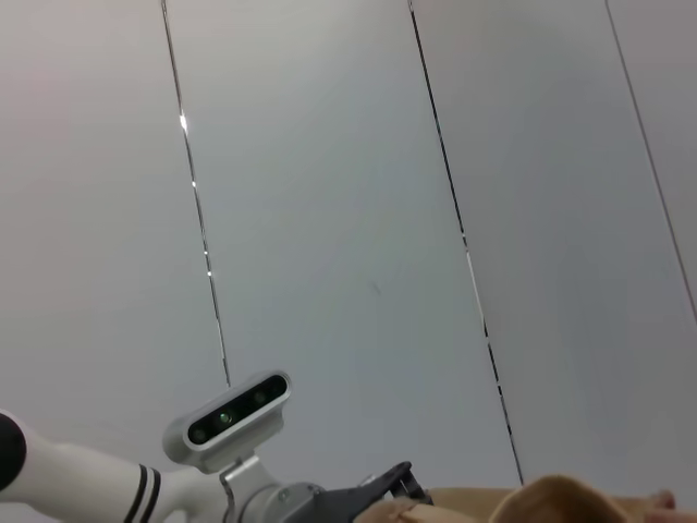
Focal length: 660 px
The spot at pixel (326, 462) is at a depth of 34.3 inches.
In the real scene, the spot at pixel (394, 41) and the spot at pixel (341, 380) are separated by 20.5 inches, point to point.
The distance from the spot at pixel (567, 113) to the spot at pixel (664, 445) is 15.9 inches.
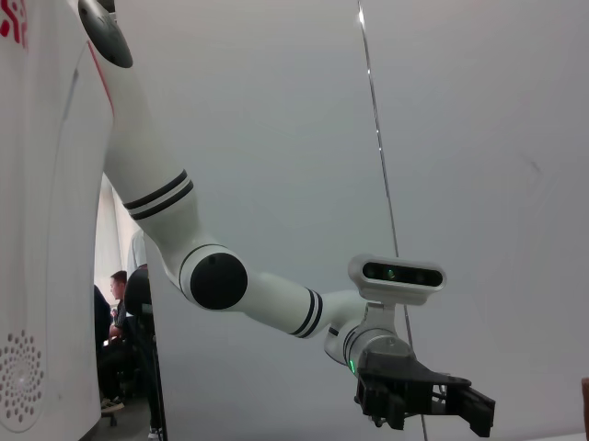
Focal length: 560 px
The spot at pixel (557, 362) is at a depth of 33.0 inches.
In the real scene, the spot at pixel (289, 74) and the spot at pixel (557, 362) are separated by 23.4 inches, point to point.
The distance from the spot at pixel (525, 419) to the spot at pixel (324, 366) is 12.1 inches.
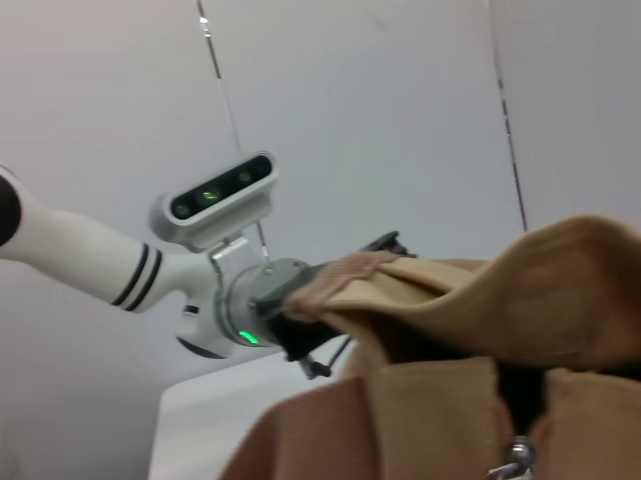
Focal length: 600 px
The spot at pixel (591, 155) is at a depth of 30.2 inches.
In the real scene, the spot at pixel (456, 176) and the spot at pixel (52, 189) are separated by 21.4 inches, point to point.
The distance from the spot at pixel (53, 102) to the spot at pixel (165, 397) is 15.9 inches.
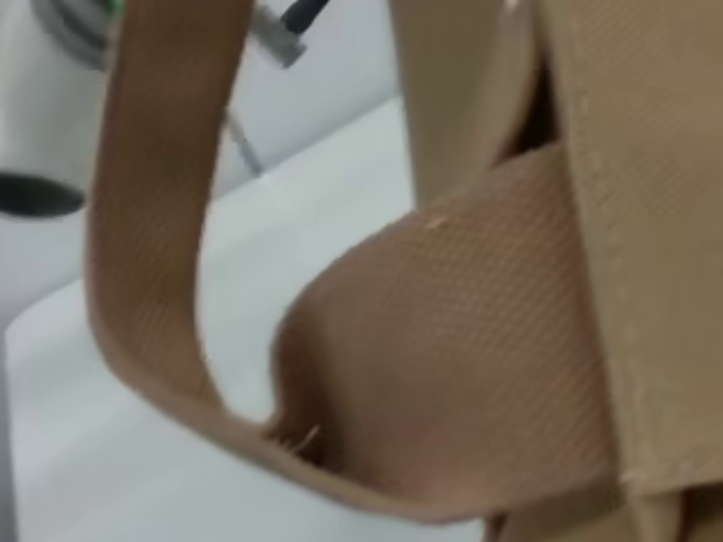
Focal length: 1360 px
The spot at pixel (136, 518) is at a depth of 24.3 inches.
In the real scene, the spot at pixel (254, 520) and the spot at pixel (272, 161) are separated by 15.7 inches, point to point.
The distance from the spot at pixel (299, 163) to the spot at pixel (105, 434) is 10.8 inches.
